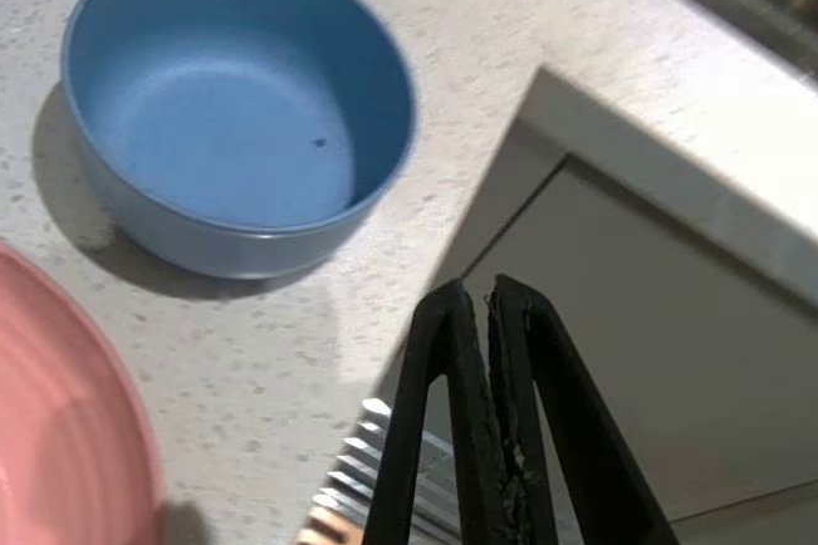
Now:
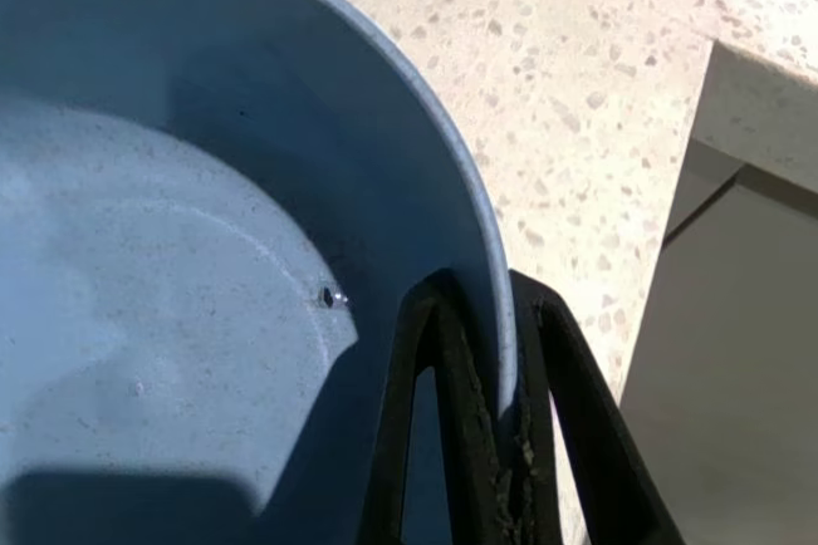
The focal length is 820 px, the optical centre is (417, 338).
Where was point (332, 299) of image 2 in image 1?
[322, 144]
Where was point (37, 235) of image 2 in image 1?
[172, 82]
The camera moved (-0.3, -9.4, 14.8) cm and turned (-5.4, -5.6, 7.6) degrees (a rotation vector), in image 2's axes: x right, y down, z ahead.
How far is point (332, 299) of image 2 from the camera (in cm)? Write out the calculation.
Same point in image 1: (322, 144)
Lens distortion: small
With the camera's turn undone = (322, 144) rotated by (5.4, 5.6, -7.6) degrees = (371, 72)
Disparity in y = 72 - 299 = -227 px
Pixels from centre = 72 - 338 = -266 px
Depth = (focal length * move down - pixels from centre * move ahead) / disparity = (820 * (-9.4) - (-266) * 14.8) / (-227) = (-7708 - (-3936.8)) / (-227) = -3771.2 / (-227) = 16.6 cm
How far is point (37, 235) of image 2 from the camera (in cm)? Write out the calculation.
Same point in image 1: (172, 82)
Lens distortion: small
With the camera's turn undone = (172, 82) rotated by (5.4, 5.6, -7.6) degrees = (214, 33)
Disparity in y = 33 - 235 = -202 px
Pixels from centre = 33 - 338 = -305 px
Depth = (focal length * move down - pixels from centre * move ahead) / disparity = (820 * (-9.4) - (-305) * 14.8) / (-202) = (-7708 - (-4514)) / (-202) = -3194 / (-202) = 15.8 cm
